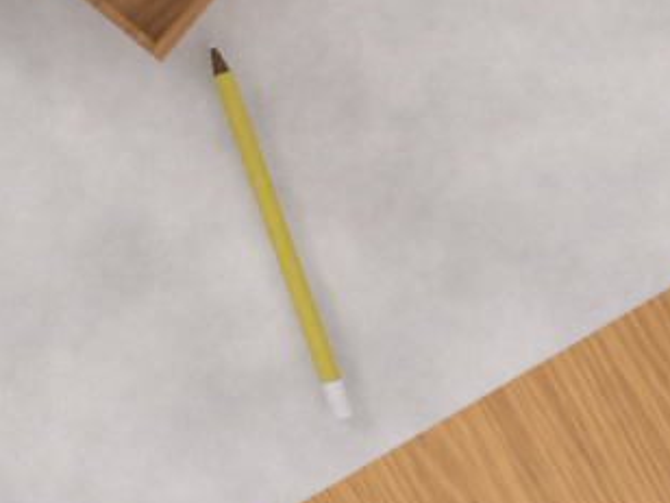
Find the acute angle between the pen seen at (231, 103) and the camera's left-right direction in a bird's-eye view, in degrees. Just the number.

70

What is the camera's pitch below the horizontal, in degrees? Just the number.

85

